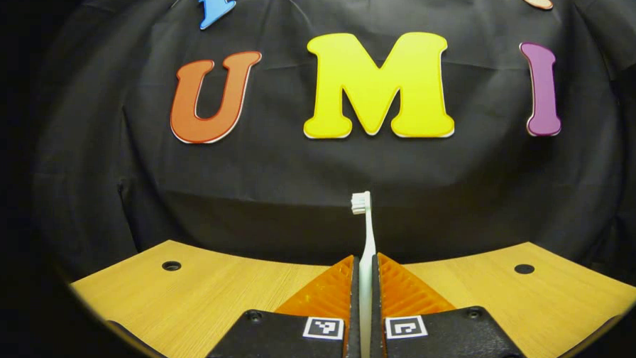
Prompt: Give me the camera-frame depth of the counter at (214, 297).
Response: About 0.348 meters.

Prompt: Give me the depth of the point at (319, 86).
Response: About 0.466 meters.

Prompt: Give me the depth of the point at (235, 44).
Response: About 0.505 meters.

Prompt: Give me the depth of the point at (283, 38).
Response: About 0.482 meters.

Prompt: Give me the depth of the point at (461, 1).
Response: About 0.360 meters.

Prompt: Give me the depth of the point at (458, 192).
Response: About 0.437 meters.

